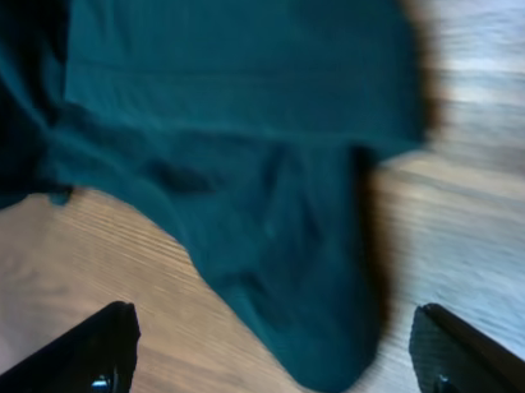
Based on the wrist camera, what up or down move of the end effector aligns it with the garment at column 182, row 78? (in centimeters) Reply in plain English. -> From the hand camera's perspective, the garment at column 182, row 78 is offset from the gripper centerline by 3.3 cm up.
How far ahead of the fingertips is the garment at column 182, row 78, measured along the gripper's pointing direction? (in centimeters) Reply in plain English. -> Measured along the approach axis, the fingertips are short of the garment at column 182, row 78 by 11.4 cm.
Is the garment at column 182, row 78 found on the right side of the jaws from the camera's view? -> nope
